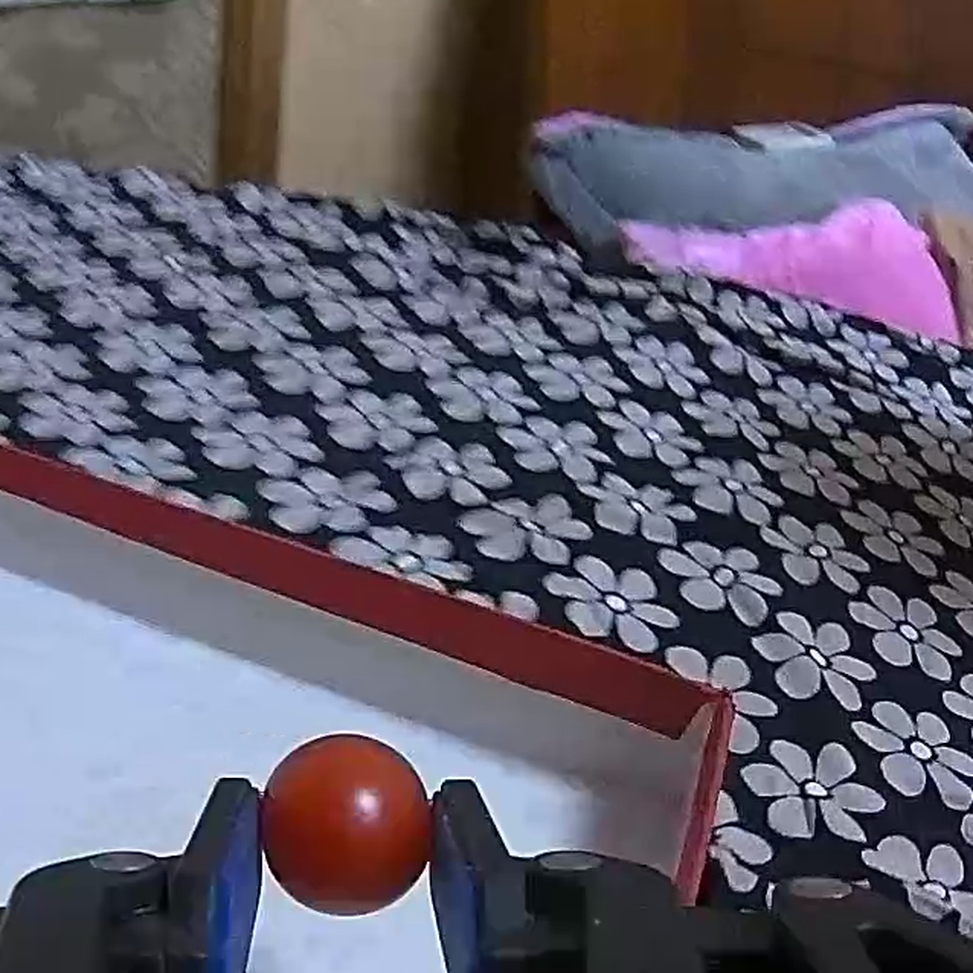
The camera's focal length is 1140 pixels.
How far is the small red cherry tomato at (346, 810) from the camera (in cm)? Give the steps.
True span ~ 2.2 cm
Edge pixels: (346, 734), (346, 915)
Apparent span = 915 - 734 = 181 px
Depth = focal length * true span / apparent span = 1140 * 2.2 / 181 = 13.9 cm
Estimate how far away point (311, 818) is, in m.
0.128
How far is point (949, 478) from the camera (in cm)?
38.9
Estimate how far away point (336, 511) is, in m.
0.335
